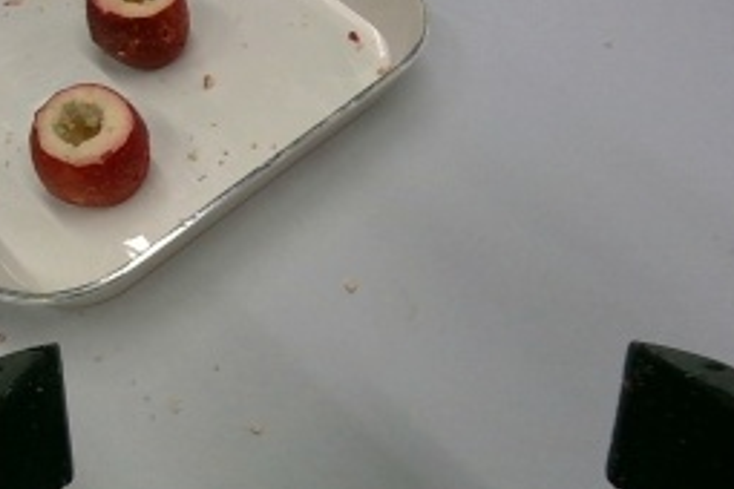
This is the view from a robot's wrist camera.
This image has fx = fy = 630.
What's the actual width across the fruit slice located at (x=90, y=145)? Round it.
3 centimetres.
